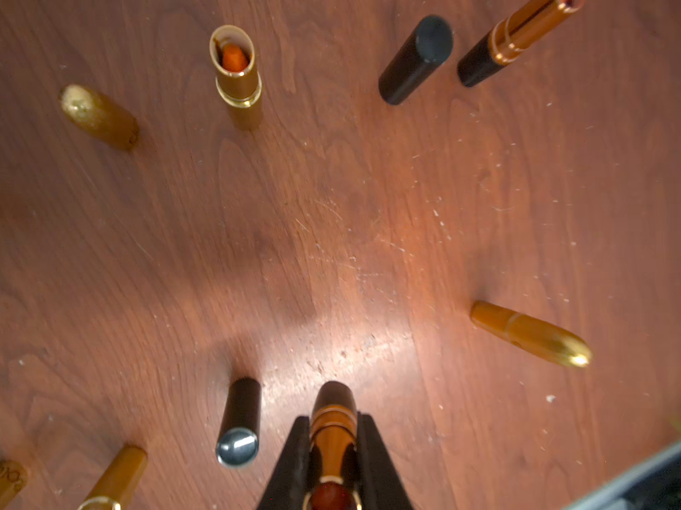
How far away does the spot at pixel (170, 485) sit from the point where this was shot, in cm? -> 17.3
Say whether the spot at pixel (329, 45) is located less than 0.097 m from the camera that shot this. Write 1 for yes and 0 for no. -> 0
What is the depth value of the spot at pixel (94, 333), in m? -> 0.156
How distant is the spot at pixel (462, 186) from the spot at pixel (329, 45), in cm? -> 11.9
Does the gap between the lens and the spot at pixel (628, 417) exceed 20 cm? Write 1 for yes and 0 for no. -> 1
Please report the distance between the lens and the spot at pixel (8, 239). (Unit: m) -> 0.144
